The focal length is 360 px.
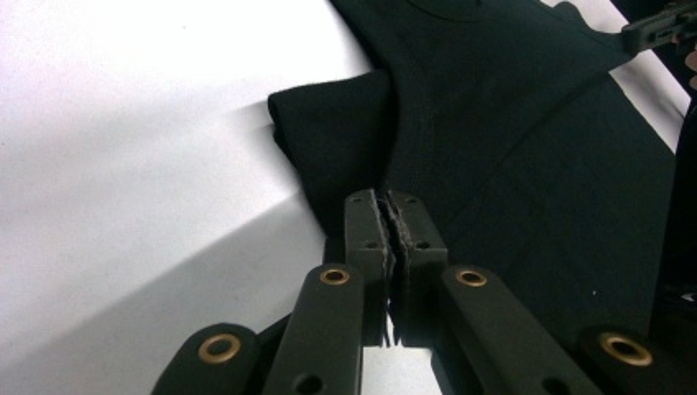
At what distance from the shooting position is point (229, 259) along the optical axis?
0.109 metres

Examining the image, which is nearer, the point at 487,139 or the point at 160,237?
the point at 160,237

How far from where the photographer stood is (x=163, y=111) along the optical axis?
11.8 centimetres

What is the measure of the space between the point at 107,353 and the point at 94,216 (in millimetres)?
36

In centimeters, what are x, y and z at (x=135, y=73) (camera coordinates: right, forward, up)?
(-7.1, 11.8, 4.2)

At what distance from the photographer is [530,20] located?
283 millimetres

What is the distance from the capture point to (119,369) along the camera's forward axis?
0.086 m

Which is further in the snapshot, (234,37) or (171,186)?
(234,37)

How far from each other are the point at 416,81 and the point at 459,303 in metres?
0.141

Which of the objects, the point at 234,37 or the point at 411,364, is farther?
the point at 234,37

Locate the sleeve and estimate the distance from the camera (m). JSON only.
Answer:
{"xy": [329, 124], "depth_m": 0.133}

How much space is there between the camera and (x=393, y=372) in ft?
0.395

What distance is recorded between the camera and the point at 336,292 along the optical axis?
0.217 ft

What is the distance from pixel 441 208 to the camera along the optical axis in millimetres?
160

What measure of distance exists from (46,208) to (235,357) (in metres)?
0.075

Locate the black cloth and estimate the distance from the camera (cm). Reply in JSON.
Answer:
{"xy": [508, 148], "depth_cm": 20.4}

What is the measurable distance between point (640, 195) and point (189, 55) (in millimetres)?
325

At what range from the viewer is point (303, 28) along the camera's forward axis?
0.166 metres

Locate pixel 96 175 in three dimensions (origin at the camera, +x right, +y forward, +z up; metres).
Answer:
(-0.072, 0.101, 0.006)
